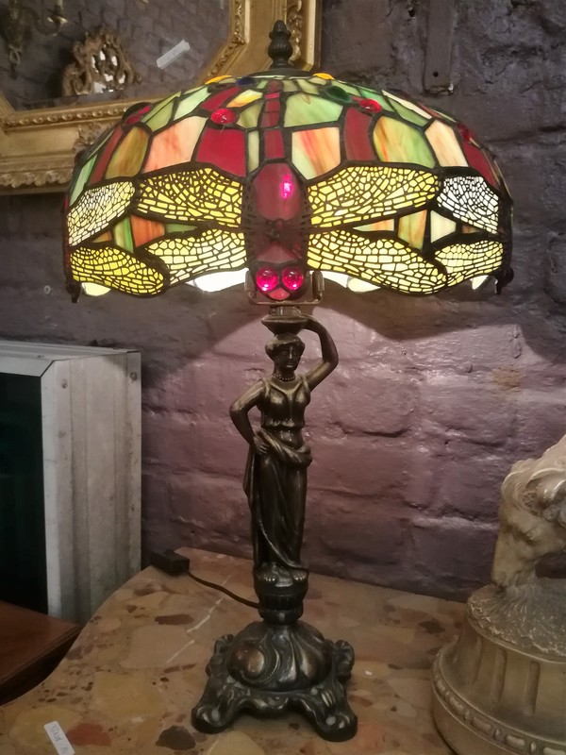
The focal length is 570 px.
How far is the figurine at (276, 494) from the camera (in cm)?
55.7
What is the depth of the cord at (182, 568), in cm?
78.3
